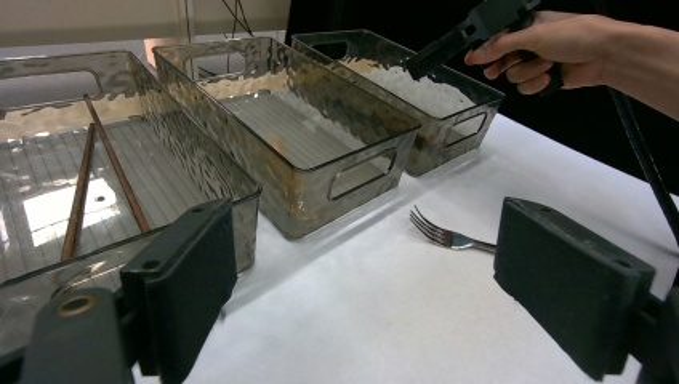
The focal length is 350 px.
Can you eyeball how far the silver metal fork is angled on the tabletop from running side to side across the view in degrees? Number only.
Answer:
31
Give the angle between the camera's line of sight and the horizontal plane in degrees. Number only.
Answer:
39
